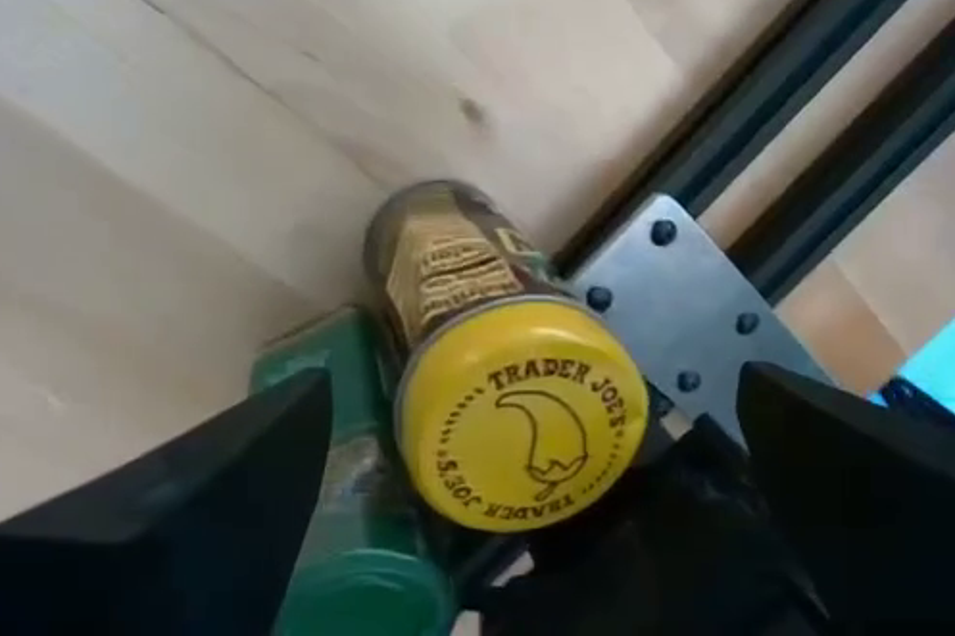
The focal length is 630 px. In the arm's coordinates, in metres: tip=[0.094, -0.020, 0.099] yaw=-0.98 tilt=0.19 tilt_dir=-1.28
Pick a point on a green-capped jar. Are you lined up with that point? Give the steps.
Green-capped jar: at (352, 473)
Where the gripper would land: (445, 210)
Error right in the picture ≈ -0.034 m
Error up in the picture ≈ -0.036 m
Picture right, in the arm's axes = (cos(yaw), sin(yaw)) = (cos(-0.98), sin(-0.98)) = (0.557, -0.830)
Picture up, in the arm's axes = (-sin(yaw), cos(yaw)) = (0.830, 0.557)
Move = error right × picture right + error up × picture up = -0.034 × (0.557, -0.830) + (-0.036) × (0.830, 0.557) = (-0.049, 0.008) m
Target = tip + move = (0.094, -0.020) + (-0.049, 0.008) = (0.045, -0.012) m
Distance to move = √((-0.049)² + 0.008²) = 0.050 m
Lined up (within 0.02 m)? 0.050 ≥ 0.02, so no
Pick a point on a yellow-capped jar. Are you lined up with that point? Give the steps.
Yellow-capped jar: at (514, 423)
Where the gripper would land: (445, 210)
Error right in the picture ≈ -0.001 m
Error up in the picture ≈ -0.012 m
Picture right, in the arm's axes = (cos(yaw), sin(yaw)) = (cos(-0.98), sin(-0.98)) = (0.557, -0.830)
Picture up, in the arm's axes = (-sin(yaw), cos(yaw)) = (0.830, 0.557)
Move = error right × picture right + error up × picture up = -0.001 × (0.557, -0.830) + (-0.012) × (0.830, 0.557) = (-0.011, -0.006) m
Target = tip + move = (0.094, -0.020) + (-0.011, -0.006) = (0.083, -0.026) m
Distance to move = √((-0.011)² + (-0.006)²) = 0.013 m
Lined up (within 0.02 m)? 0.013 < 0.02, so yes
